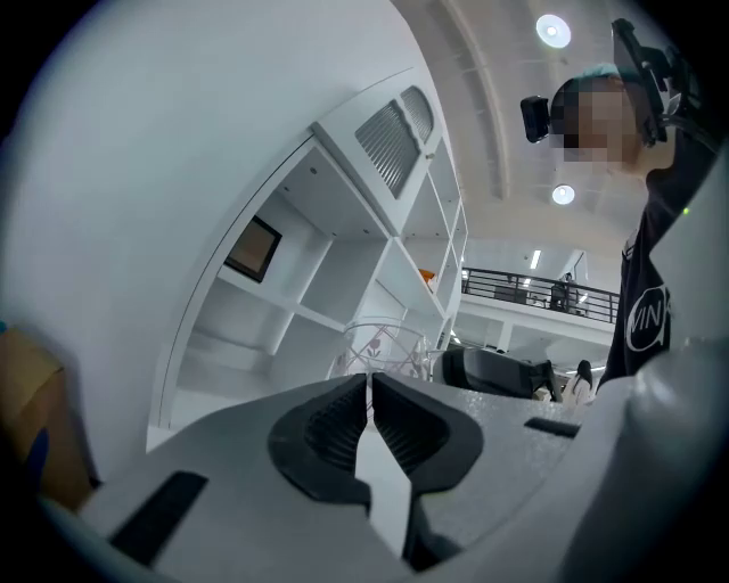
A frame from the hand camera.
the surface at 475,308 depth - 370 cm
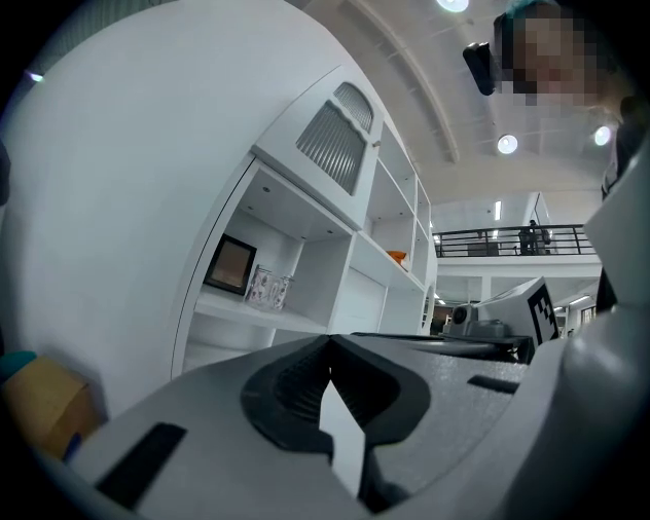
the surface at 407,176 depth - 81 cm
